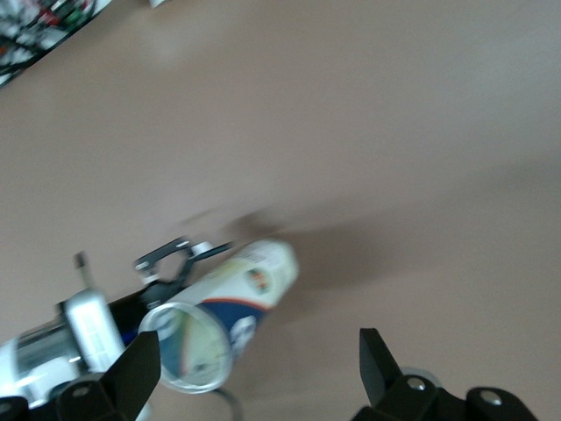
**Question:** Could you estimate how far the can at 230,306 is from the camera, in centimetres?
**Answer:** 28.7 centimetres

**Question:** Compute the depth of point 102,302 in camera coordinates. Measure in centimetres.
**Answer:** 26.7 centimetres

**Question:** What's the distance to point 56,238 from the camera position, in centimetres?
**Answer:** 56.9 centimetres

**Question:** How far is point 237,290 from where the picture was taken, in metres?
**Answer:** 0.305 metres

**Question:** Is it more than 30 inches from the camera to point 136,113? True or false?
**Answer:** false

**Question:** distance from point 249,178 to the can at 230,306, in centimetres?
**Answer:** 19.9 centimetres

